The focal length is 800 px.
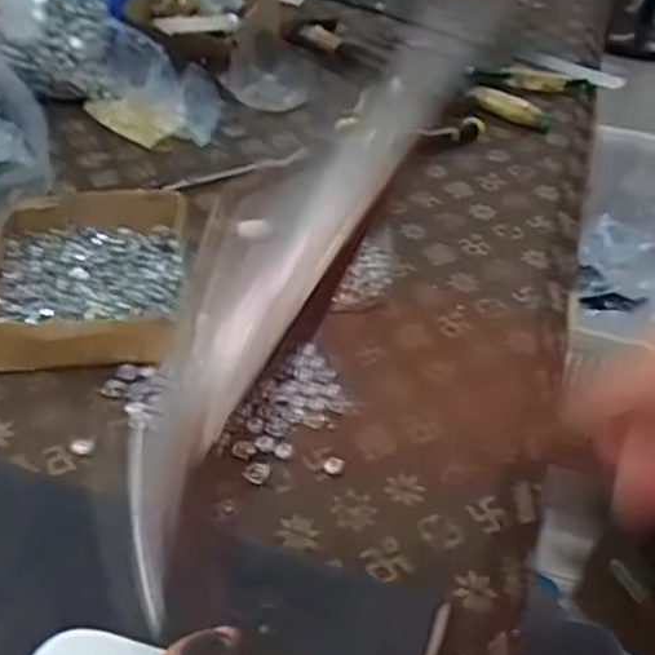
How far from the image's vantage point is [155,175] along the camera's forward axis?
660 millimetres

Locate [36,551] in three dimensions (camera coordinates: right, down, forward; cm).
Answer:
(-14.4, 11.1, 39.3)

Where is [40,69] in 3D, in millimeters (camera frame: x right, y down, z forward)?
(-248, -223, 689)

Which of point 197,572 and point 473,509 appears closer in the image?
point 197,572

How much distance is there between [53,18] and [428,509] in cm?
53.5

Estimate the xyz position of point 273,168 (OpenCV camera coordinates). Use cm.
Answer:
(-4.5, -13.0, 65.4)

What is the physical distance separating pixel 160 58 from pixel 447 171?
0.284m

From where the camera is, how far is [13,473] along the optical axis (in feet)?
1.394

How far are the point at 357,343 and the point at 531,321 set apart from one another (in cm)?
12.6

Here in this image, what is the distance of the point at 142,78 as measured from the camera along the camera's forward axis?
2.345 feet

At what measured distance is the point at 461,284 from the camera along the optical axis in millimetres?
561

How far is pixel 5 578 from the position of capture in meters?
0.381

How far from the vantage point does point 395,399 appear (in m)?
0.481

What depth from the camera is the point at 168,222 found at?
56.0cm

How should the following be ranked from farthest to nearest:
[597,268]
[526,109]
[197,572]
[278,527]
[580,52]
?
1. [597,268]
2. [580,52]
3. [526,109]
4. [278,527]
5. [197,572]

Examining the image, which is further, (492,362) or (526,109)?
(526,109)

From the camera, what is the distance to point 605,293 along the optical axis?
154.0 centimetres

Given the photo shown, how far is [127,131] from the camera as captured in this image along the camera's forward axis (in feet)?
2.323

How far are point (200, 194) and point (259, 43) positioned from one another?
246mm

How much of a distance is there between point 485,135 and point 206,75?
0.268 m

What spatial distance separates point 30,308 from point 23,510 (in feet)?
0.477

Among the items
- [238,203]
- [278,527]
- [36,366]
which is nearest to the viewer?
[278,527]

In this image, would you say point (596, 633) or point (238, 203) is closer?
point (596, 633)
